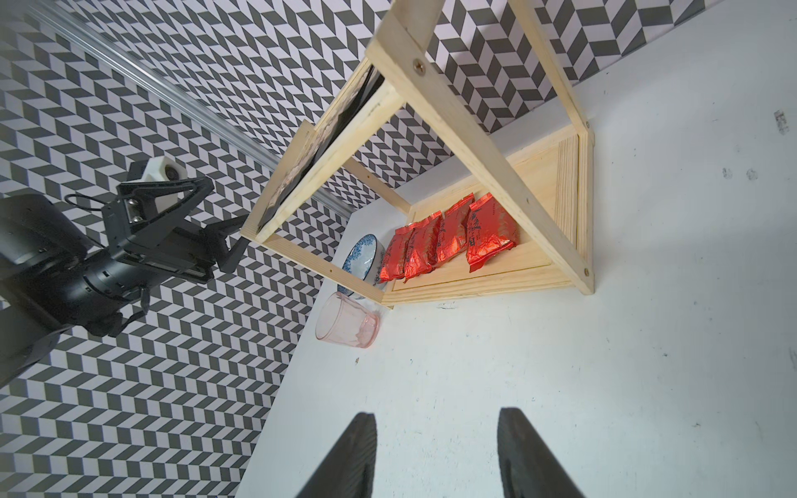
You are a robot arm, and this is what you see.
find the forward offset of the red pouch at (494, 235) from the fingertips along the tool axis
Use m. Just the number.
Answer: 0.202
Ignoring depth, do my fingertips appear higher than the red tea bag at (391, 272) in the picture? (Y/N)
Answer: N
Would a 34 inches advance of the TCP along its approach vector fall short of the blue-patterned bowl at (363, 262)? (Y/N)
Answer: N
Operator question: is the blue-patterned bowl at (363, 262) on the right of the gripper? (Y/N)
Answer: N
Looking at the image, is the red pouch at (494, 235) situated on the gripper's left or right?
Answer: right
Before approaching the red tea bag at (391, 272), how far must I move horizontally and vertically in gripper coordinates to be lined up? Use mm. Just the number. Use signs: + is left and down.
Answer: [37, 112]
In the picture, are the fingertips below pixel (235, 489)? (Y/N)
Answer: N
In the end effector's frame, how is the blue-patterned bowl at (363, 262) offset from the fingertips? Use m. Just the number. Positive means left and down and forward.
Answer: [0.096, 0.142, 0.386]
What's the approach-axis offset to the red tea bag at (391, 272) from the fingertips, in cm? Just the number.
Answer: 29.6
